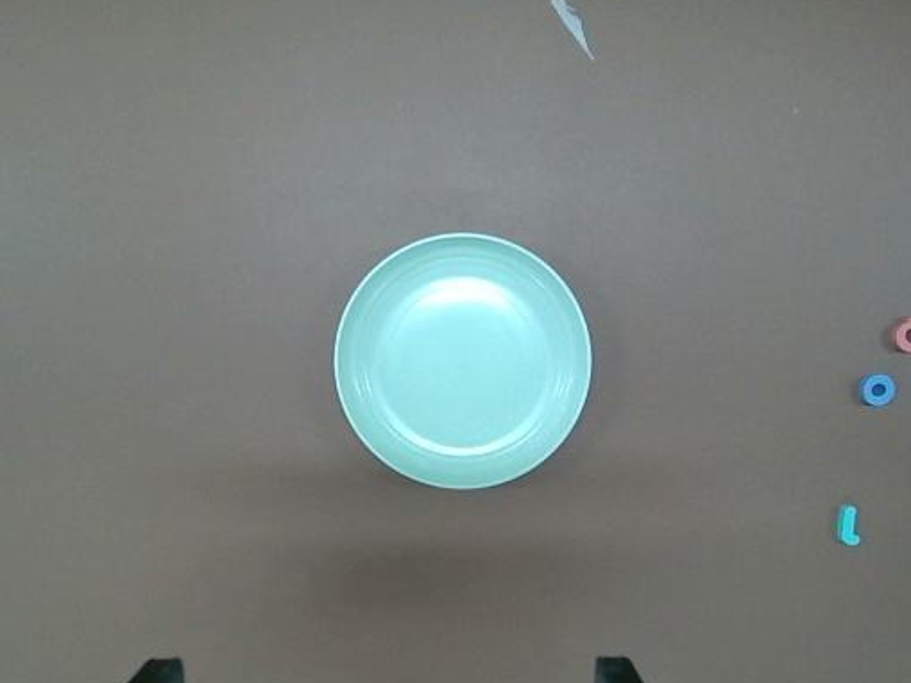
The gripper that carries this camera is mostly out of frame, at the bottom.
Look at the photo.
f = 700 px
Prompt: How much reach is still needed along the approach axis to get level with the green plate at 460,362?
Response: About 39.7 cm

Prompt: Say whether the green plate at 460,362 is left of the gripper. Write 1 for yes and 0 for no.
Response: 0

